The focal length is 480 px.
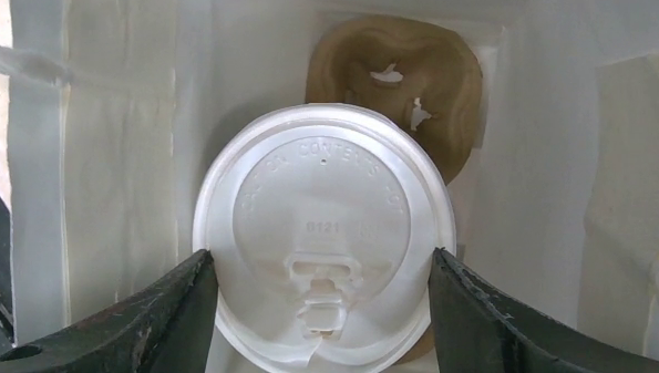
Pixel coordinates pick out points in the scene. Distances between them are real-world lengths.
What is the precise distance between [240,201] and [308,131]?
0.096ft

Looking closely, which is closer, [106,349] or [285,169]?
[106,349]

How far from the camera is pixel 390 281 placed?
14.7 centimetres

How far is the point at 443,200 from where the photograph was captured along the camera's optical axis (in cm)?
14.1

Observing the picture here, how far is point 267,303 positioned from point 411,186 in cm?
5.8

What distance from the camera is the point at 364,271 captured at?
0.488 ft

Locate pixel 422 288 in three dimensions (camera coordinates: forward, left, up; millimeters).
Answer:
(146, -29, -31)

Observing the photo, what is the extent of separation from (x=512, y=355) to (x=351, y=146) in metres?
0.076

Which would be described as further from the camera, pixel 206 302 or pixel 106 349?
pixel 206 302

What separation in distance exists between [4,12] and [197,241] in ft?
0.637

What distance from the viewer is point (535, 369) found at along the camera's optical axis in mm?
70

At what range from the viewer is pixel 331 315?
15.2 cm

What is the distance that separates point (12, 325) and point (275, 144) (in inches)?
9.09

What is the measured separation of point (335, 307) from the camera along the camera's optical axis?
0.151 meters

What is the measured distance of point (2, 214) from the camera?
262 millimetres

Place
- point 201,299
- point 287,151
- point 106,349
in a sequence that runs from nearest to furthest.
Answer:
point 106,349 < point 201,299 < point 287,151

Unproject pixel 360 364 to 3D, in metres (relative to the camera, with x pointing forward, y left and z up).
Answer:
(0.153, -0.010, -0.058)

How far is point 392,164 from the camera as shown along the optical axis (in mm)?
139

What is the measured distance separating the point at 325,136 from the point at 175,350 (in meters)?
0.069

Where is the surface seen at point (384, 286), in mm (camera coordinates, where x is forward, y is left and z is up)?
(148, -17, -31)

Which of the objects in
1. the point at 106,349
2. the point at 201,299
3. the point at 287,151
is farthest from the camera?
the point at 287,151

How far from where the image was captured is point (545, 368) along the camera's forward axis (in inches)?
2.65
